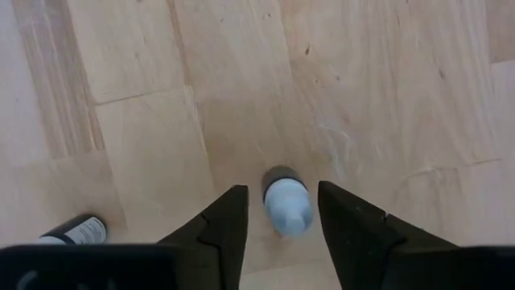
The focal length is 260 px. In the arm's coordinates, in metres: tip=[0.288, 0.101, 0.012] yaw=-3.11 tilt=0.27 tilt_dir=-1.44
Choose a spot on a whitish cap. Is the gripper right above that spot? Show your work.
Whitish cap: at (287, 205)
Spot straight below the gripper: (283, 190)
Error right in the image ≈ 0.000 m
Error up in the image ≈ 0.000 m
Image right, in the arm's axes = (cos(yaw), sin(yaw)) = (cos(-3.11), sin(-3.11)) = (-1.000, -0.032)
Image up, in the arm's axes = (-sin(yaw), cos(yaw)) = (0.032, -1.000)
Move = error right × image right + error up × image up = 0.000 × (-1.000, -0.032) + 0.000 × (0.032, -1.000) = (0.000, 0.000) m
New position = tip + move = (0.288, 0.101) + (0.000, 0.000) = (0.288, 0.101) m
Length of the move = √(0.000² + 0.000²) = 0.000 m
Lined up (within 0.02 m)? 0.000 < 0.02, so yes
